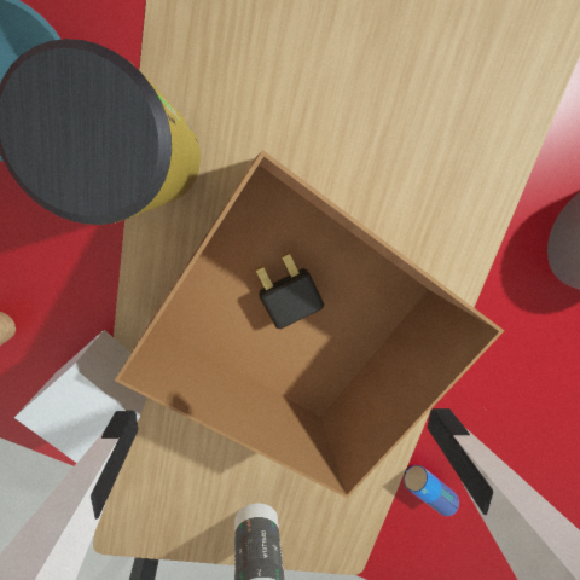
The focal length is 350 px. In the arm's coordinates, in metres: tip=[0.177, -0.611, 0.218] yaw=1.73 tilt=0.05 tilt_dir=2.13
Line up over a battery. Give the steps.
Battery: at (431, 491)
Going straight down, the gripper lands at: (259, 288)
Offset right in the image ≈ 0.162 m
Offset up in the image ≈ -0.196 m
Image right, in the arm's axes = (cos(yaw), sin(yaw)) = (cos(1.73), sin(1.73)) = (-0.159, 0.987)
Image up, in the arm's axes = (-sin(yaw), cos(yaw)) = (-0.987, -0.159)
Move = offset right · image right + offset up · image up = 0.162 · (-0.159, 0.987) + (-0.196) · (-0.987, -0.159) = (0.168, 0.191) m
Target = tip + move = (0.177, -0.611) + (0.168, 0.191) = (0.345, -0.420) m
Distance to move = √(0.168² + 0.191²) = 0.254 m
Lined up before moving (within 0.02 m)? 0.254 ≥ 0.02, so no
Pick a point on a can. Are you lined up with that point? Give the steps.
Can: at (91, 134)
Going straight down, the gripper lands at: (259, 288)
Offset right in the image ≈ -0.070 m
Offset up in the image ≈ 0.100 m
Image right, in the arm's axes = (cos(yaw), sin(yaw)) = (cos(1.73), sin(1.73)) = (-0.159, 0.987)
Image up, in the arm's axes = (-sin(yaw), cos(yaw)) = (-0.987, -0.159)
Move = offset right · image right + offset up · image up = -0.070 · (-0.159, 0.987) + 0.100 · (-0.987, -0.159) = (-0.088, -0.085) m
Target = tip + move = (0.177, -0.611) + (-0.088, -0.085) = (0.089, -0.696) m
Distance to move = √((-0.088)² + (-0.085)²) = 0.122 m
Lined up (within 0.02 m)? 0.122 ≥ 0.02, so no
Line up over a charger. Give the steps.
Charger: at (289, 295)
Going straight down, the gripper lands at: (259, 288)
Offset right in the image ≈ 0.021 m
Offset up in the image ≈ 0.001 m
Image right, in the arm's axes = (cos(yaw), sin(yaw)) = (cos(1.73), sin(1.73)) = (-0.159, 0.987)
Image up, in the arm's axes = (-sin(yaw), cos(yaw)) = (-0.987, -0.159)
Move = offset right · image right + offset up · image up = 0.021 · (-0.159, 0.987) + 0.001 · (-0.987, -0.159) = (-0.004, 0.021) m
Target = tip + move = (0.177, -0.611) + (-0.004, 0.021) = (0.173, -0.590) m
Distance to move = √((-0.004)² + 0.021²) = 0.021 m
Lined up before moving (within 0.02 m)? 0.021 ≥ 0.02, so no
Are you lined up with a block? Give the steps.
Block: at (82, 398)
Going straight down, the gripper lands at: (259, 288)
Offset right in the image ≈ -0.123 m
Offset up in the image ≈ -0.058 m
Image right, in the arm's axes = (cos(yaw), sin(yaw)) = (cos(1.73), sin(1.73)) = (-0.159, 0.987)
Image up, in the arm's axes = (-sin(yaw), cos(yaw)) = (-0.987, -0.159)
Move = offset right · image right + offset up · image up = -0.123 · (-0.159, 0.987) + (-0.058) · (-0.987, -0.159) = (0.077, -0.112) m
Target = tip + move = (0.177, -0.611) + (0.077, -0.112) = (0.254, -0.723) m
Distance to move = √(0.077² + (-0.112)²) = 0.136 m
Lined up (within 0.02 m)? 0.136 ≥ 0.02, so no
